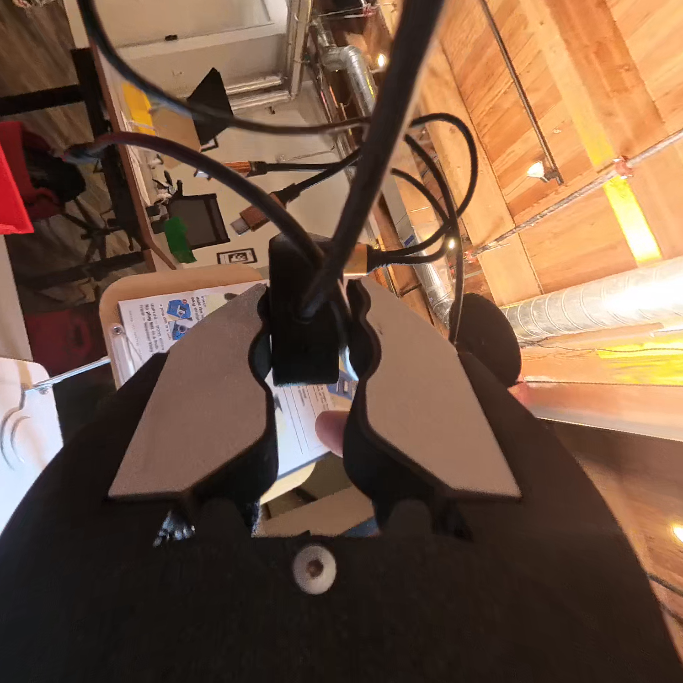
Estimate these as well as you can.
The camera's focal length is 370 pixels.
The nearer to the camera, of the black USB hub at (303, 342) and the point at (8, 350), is the black USB hub at (303, 342).
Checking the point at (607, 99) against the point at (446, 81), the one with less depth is the point at (607, 99).
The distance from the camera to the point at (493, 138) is 316.1cm.
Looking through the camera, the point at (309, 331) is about 11.7cm away.
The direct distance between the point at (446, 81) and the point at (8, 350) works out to 397.1cm.
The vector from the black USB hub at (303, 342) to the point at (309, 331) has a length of 0.4cm.
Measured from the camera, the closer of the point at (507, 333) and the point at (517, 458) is the point at (517, 458).
